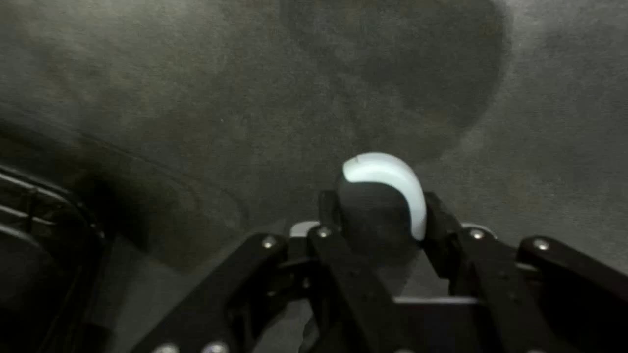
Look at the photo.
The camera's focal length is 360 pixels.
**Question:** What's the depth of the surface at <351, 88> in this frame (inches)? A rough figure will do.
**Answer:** 8 in.

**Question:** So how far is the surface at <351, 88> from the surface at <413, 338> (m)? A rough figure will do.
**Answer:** 0.15 m.

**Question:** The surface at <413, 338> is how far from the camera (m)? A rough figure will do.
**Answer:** 0.07 m.

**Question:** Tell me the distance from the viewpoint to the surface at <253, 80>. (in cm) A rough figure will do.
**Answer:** 20 cm.

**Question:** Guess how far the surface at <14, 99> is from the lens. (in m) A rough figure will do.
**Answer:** 0.21 m.

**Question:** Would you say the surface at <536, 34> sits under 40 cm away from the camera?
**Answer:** Yes.

